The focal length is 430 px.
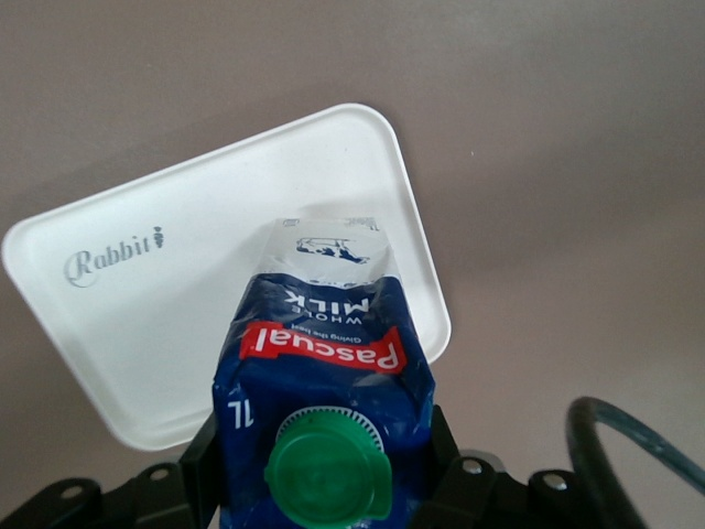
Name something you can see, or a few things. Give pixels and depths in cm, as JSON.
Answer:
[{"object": "milk", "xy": [326, 374], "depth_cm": 13.0}]

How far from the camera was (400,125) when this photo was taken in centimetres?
30.7

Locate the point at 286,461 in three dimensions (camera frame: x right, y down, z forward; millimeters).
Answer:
(-19, 53, 116)

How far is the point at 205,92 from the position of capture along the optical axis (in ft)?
0.959

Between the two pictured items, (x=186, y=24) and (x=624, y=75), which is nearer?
(x=186, y=24)

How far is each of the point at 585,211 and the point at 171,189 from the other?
0.317m

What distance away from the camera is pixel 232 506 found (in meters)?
0.128

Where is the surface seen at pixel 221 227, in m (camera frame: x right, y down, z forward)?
(-0.100, -0.029, 0.320)

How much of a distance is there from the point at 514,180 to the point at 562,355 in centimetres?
16.6

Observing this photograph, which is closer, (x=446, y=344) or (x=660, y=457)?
(x=446, y=344)

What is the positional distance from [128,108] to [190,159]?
0.052 m

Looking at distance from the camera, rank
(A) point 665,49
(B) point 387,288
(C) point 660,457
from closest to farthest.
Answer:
(B) point 387,288 → (A) point 665,49 → (C) point 660,457

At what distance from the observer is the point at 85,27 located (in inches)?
10.88

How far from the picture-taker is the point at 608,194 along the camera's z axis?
1.088ft

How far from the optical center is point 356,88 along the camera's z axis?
29.7 cm

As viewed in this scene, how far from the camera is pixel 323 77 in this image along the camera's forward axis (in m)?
0.294

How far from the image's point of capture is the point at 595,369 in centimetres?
38.3

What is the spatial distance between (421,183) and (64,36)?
26.0cm
